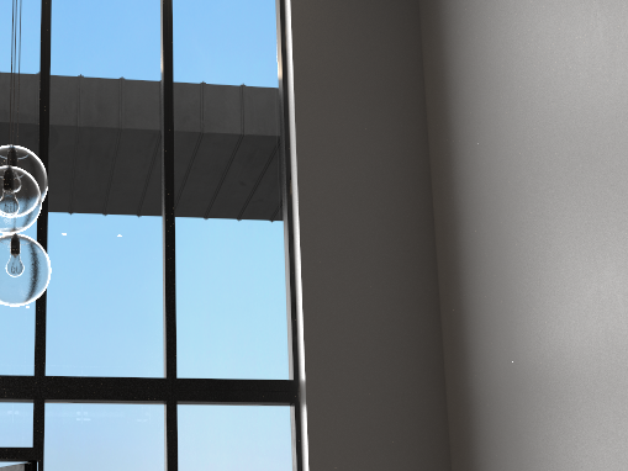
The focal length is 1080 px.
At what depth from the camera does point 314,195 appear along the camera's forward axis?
747cm

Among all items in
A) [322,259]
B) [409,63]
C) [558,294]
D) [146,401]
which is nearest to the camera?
[558,294]

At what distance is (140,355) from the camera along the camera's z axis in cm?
706

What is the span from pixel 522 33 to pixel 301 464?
294 cm

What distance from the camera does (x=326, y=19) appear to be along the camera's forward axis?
26.1 feet

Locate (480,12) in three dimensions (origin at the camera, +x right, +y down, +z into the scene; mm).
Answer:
(1016, -1366, 7079)

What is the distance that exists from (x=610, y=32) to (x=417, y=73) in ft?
8.39

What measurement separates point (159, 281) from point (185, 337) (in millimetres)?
422

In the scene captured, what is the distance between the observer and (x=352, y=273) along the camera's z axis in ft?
24.1

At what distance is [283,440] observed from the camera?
23.4 feet

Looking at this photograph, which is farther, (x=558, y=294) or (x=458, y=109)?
(x=458, y=109)

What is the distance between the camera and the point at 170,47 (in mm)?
7757

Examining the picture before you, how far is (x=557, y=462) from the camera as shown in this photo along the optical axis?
18.8ft

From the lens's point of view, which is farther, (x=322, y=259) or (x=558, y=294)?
(x=322, y=259)

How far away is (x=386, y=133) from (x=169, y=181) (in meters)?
1.56

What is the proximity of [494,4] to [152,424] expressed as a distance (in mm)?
3365

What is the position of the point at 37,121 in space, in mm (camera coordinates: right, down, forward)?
(-1909, -791, 7429)

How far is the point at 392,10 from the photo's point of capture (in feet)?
26.6

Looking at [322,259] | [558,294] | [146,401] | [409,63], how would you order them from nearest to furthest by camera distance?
[558,294], [146,401], [322,259], [409,63]

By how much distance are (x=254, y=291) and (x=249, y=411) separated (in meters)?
0.84

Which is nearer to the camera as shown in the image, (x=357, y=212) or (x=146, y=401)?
(x=146, y=401)

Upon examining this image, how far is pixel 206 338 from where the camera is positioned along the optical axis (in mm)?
7216

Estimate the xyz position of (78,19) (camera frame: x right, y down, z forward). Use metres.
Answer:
(-1.68, -1.54, 7.77)
